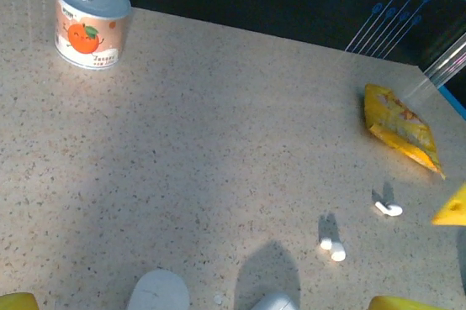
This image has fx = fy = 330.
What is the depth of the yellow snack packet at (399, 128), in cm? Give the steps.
Real size ≈ 16.0 cm
Edges: (365, 95), (442, 171)
Size in the image = √((442 - 365)² + (171 - 95)²) = 108 px
Distance = focal length × real size / size in the image = 330 × 16.0 / 108 = 48.9 cm
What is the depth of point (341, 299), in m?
0.306
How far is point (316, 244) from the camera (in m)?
0.333
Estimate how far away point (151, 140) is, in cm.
33.5
